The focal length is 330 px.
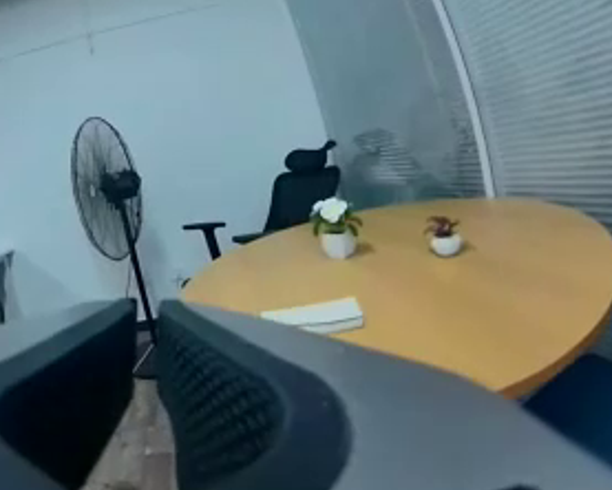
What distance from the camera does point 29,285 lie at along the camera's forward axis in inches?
71.38

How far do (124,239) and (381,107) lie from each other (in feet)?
4.888

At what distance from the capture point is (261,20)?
2001 millimetres

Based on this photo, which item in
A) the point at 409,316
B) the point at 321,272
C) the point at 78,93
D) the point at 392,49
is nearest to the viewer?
the point at 409,316

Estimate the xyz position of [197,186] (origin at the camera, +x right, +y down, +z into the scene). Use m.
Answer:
(-0.679, -0.360, 2.069)

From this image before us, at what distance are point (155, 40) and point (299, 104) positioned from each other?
1099 millimetres

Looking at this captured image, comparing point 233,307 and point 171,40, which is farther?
point 171,40

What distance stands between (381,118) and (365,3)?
52.8cm

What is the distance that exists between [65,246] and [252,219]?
129.3 cm

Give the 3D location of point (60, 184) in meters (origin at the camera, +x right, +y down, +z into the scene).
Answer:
(-1.566, -0.318, 1.746)

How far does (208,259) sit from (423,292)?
1.734m

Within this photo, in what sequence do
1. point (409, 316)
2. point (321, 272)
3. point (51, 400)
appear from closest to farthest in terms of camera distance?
point (51, 400)
point (409, 316)
point (321, 272)

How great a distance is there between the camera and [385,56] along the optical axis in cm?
136.9

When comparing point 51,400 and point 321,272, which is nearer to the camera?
point 51,400

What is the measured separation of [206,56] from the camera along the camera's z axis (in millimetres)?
1922

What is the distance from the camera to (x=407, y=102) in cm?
138.7

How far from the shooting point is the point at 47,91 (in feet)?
5.148

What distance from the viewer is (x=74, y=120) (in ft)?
5.535

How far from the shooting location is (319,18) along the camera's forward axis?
1646 millimetres

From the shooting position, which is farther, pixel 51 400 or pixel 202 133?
pixel 202 133

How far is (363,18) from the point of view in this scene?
1364 millimetres

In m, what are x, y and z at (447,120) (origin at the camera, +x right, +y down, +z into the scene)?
(0.544, -0.416, 1.238)

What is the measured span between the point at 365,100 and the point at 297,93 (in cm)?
69.3
